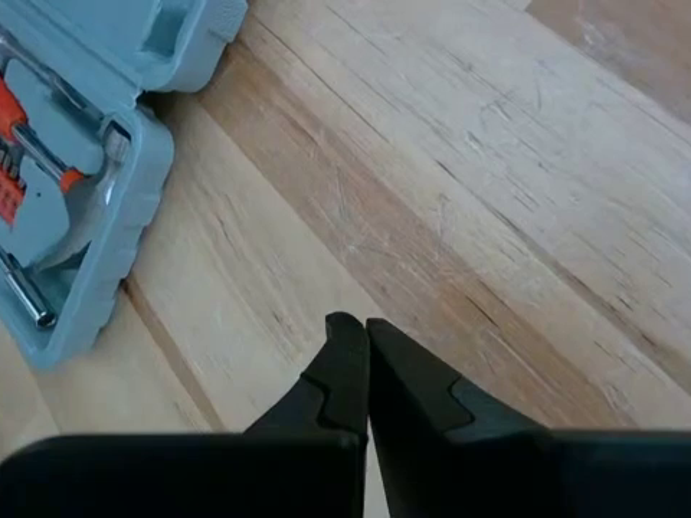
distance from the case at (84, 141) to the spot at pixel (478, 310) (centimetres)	15
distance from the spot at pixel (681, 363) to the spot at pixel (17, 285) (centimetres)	25
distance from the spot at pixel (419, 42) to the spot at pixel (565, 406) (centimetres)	11
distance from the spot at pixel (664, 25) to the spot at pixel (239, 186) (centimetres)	13
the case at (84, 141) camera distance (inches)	7
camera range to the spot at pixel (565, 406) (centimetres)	12
